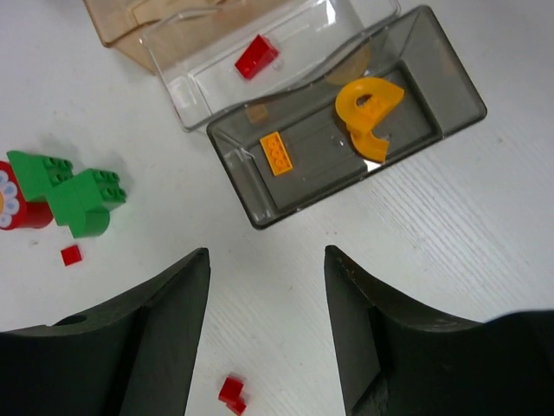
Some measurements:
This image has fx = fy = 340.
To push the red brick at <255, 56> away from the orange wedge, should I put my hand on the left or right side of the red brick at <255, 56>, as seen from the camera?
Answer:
right
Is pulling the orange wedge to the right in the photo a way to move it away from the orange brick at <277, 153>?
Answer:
yes
